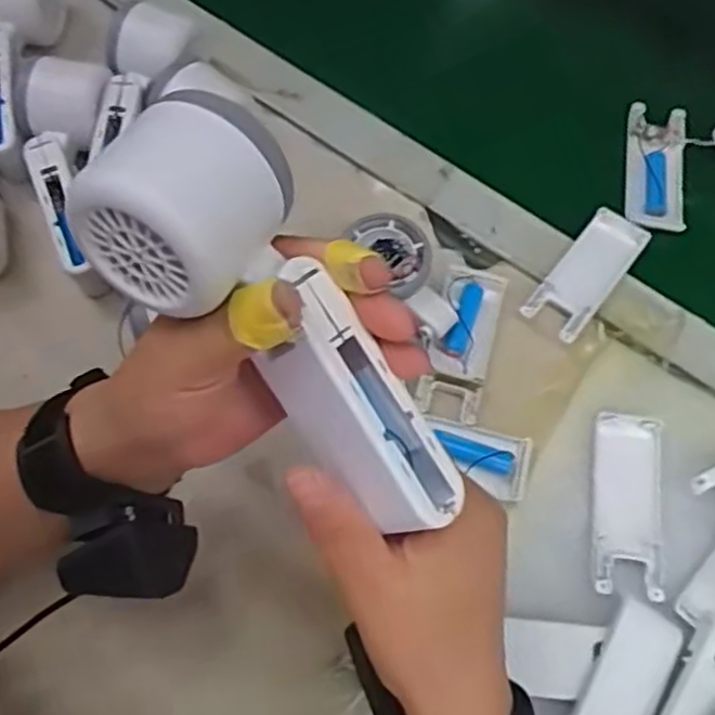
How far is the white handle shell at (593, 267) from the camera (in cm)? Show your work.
Opposite edges: (643, 229), (560, 339)
Real size ≈ 9.4 cm
Size in the image = sqrt((643 - 560)^2 + (339 - 229)^2) = 138 px
Focal length ≈ 760 px
Depth = focal length * real size / size in the image = 760 * 9.4 / 138 = 51.8 cm
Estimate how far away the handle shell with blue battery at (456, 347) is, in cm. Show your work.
Opposite edges: (475, 269), (442, 415)
Real size ≈ 9.6 cm
Size in the image = sqrt((475 - 442)^2 + (415 - 269)^2) = 150 px
Depth = focal length * real size / size in the image = 760 * 9.6 / 150 = 48.6 cm
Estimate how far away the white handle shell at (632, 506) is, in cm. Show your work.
Opposite edges: (606, 411), (610, 594)
Real size ≈ 10.7 cm
Size in the image = sqrt((610 - 606)^2 + (594 - 411)^2) = 183 px
Depth = focal length * real size / size in the image = 760 * 10.7 / 183 = 44.4 cm
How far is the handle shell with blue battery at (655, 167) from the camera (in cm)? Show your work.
Opposite edges: (645, 104), (644, 227)
Real size ≈ 8.9 cm
Size in the image = sqrt((645 - 644)^2 + (227 - 104)^2) = 123 px
Depth = focal length * real size / size in the image = 760 * 8.9 / 123 = 55.0 cm
